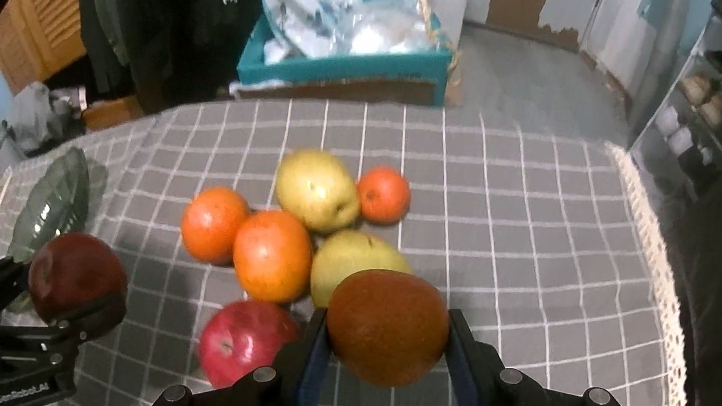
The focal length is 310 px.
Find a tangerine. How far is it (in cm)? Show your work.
Location: (385, 195)
Opposite edges: (380, 166), (390, 223)
Size in the image = sqrt((390 - 380)^2 + (223 - 166)^2) = 58 px
Real size ≈ 4.5 cm
Distance from the camera = focal length * real size / size in the image = 310 * 4.5 / 58 = 24.1 cm
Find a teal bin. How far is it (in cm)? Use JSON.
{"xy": [429, 66], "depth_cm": 43.3}
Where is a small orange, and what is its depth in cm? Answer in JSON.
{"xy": [215, 216], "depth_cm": 19.3}
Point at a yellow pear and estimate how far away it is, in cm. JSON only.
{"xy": [315, 188], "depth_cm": 20.8}
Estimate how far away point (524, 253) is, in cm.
25.3
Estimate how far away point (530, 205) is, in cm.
27.3
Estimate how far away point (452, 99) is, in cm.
52.6
